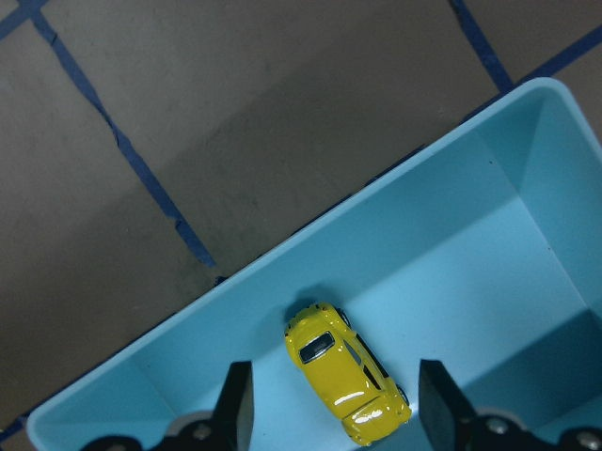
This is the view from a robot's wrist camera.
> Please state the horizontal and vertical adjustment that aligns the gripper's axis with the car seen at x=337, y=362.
right by 0.4 inches and down by 1.7 inches
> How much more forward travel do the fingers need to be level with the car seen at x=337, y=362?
approx. 4.8 inches
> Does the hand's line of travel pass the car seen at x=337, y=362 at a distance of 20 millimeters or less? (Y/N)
N
